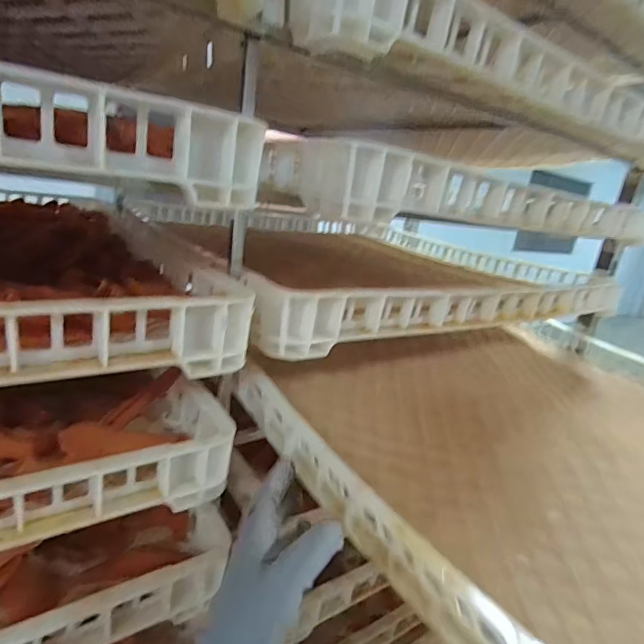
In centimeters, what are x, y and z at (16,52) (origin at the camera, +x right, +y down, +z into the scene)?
(-30.1, -26.6, 42.5)

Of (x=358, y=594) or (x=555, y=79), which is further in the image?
(x=358, y=594)

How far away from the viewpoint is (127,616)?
362 mm

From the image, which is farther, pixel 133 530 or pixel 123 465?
pixel 133 530

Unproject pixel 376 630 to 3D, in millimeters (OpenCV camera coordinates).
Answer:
(77, 438, 612)

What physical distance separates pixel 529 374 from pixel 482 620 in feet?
1.515

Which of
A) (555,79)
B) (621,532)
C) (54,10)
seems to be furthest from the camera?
(555,79)

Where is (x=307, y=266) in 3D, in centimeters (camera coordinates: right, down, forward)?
(-2.5, -9.3, 71.9)

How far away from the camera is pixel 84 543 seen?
411 mm

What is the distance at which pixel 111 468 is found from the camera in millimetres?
311

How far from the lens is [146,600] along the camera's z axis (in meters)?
0.371

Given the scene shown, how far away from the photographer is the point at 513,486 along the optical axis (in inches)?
17.86

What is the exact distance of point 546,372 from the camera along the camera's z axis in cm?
70.5

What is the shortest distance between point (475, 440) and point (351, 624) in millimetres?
313

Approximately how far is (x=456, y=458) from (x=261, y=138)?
388mm

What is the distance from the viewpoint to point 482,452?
19.63 inches

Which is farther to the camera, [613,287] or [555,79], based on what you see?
[613,287]

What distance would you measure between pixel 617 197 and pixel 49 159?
894 millimetres

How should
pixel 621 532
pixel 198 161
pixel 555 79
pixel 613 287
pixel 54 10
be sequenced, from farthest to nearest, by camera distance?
pixel 613 287, pixel 555 79, pixel 621 532, pixel 54 10, pixel 198 161

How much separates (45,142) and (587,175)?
885mm

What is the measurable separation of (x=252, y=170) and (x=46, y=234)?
404mm

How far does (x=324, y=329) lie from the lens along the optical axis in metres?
0.392

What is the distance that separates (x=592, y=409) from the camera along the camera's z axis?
2.001 feet
